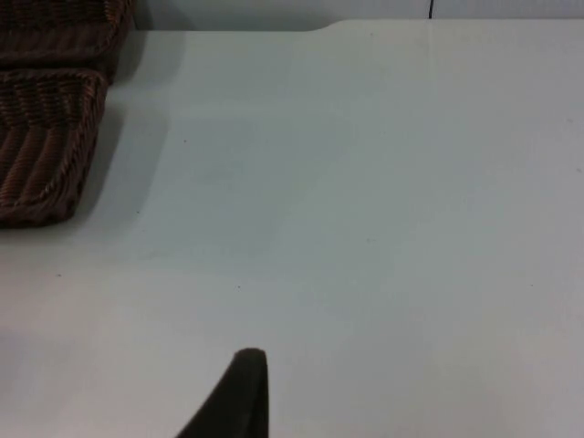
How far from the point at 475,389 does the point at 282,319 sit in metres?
0.15

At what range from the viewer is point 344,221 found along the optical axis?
0.51 meters

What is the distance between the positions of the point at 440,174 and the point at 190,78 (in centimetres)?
32.1

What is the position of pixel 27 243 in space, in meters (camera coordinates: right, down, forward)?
(-0.241, 0.007, 0.515)

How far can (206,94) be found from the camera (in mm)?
645

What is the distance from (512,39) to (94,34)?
517mm

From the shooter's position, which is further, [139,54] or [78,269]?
[139,54]

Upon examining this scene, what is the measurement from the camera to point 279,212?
521 mm

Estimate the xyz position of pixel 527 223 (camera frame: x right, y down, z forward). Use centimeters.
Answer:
(20.9, -1.1, 49.4)

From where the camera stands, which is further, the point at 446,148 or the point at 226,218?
the point at 446,148

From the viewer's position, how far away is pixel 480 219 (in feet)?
1.64

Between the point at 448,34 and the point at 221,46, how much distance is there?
283 mm

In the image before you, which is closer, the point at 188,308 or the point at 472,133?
the point at 188,308

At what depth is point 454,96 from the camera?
24.22 inches

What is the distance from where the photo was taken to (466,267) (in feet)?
1.53

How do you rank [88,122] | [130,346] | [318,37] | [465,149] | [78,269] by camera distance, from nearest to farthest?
[130,346], [78,269], [88,122], [465,149], [318,37]

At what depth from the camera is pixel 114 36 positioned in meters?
0.62

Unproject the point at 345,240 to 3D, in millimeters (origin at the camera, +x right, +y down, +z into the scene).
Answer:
(48, 5, 494)

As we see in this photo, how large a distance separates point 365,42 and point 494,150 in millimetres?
234

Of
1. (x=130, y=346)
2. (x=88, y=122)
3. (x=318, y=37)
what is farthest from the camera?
(x=318, y=37)

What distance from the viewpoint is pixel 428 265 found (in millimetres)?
471

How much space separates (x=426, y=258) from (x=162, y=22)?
513 millimetres

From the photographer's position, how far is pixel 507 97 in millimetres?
609
